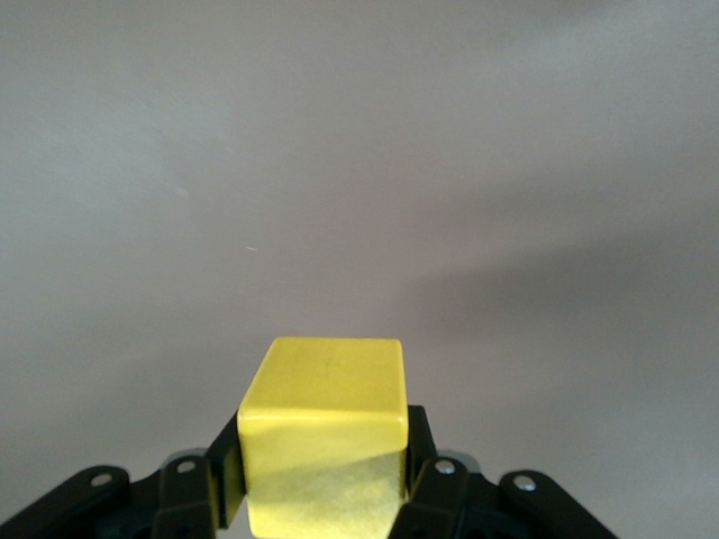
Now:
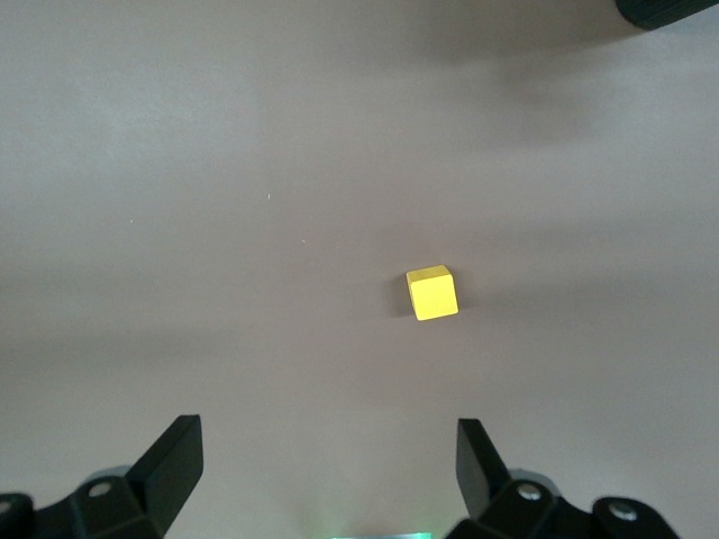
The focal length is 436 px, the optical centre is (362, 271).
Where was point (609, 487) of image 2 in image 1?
out of view
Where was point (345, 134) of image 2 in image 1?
[278, 72]
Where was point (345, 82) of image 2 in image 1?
out of view
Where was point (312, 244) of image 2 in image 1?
[270, 255]
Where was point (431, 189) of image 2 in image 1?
[432, 129]
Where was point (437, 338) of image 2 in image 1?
[489, 355]
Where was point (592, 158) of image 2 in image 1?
[682, 19]
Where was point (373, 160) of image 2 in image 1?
[331, 103]
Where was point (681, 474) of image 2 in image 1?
out of view
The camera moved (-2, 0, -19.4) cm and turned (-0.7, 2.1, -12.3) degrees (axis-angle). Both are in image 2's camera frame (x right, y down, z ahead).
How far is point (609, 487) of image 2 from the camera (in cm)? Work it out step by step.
Same point in image 1: out of view, so can't triangulate
Estimated depth ≈ 64.1 cm
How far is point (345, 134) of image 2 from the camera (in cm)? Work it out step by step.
Same point in image 1: (278, 72)
Lens distortion: small
Without the rotation = (278, 72) rotated by (0.7, -2.1, 12.3) degrees = (306, 49)
Parallax in y = 49 - 134 = -85 px
Pixels from centre = 49 - 271 = -222 px
Depth = (focal length × move down - pixels from centre × move ahead) / parallax = (436 × 0 - (-222) × (-19.4)) / (-85) = (0 - 4306.8) / (-85) = -4306.8 / (-85) = 50.7 cm
